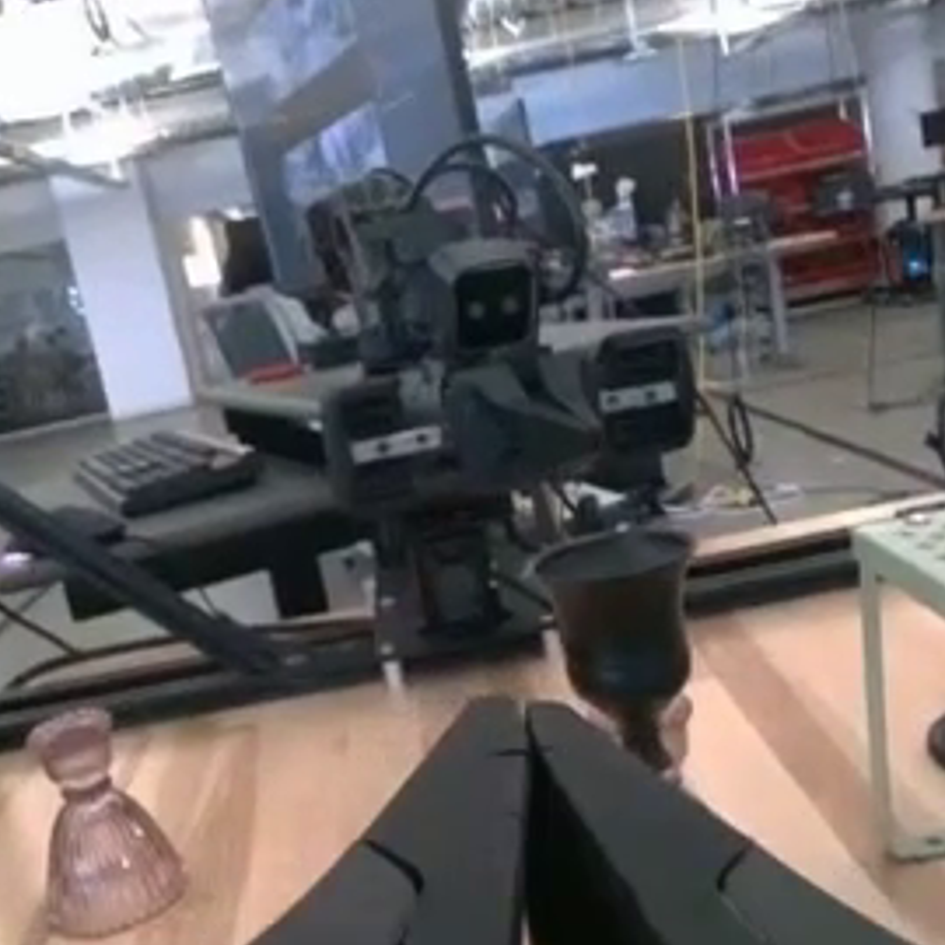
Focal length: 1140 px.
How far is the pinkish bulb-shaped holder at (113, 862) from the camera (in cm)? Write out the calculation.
Physical span ≈ 9.8 cm
Edge pixels: (93, 712), (119, 928)
Span in pixels = √((119 − 93)² + (928 − 712)²) = 218 px
Distance = focal length × physical span ÷ span in pixels = 1140 × 9.8 ÷ 218 = 51.2 cm
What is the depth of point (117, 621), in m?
1.025
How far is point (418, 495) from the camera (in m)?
0.553
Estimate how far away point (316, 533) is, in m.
1.082
